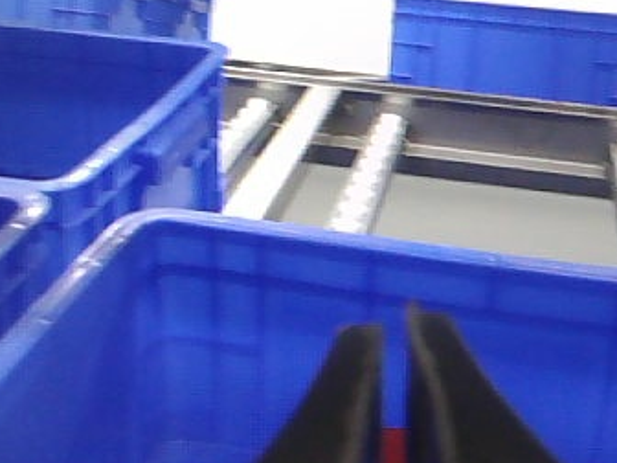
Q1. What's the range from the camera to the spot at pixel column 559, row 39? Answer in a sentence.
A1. Relative to the camera, the spot at pixel column 559, row 39 sits at a depth of 137.5 cm.

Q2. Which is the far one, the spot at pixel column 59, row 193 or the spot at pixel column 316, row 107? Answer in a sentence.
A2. Of the spot at pixel column 59, row 193 and the spot at pixel column 316, row 107, the one sitting further away is the spot at pixel column 316, row 107.

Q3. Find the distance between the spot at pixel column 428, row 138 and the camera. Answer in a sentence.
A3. From the viewpoint of this photo, the spot at pixel column 428, row 138 is 114.0 cm away.

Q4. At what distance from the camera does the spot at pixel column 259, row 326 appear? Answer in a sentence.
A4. The estimated depth of the spot at pixel column 259, row 326 from the camera is 53.8 cm.

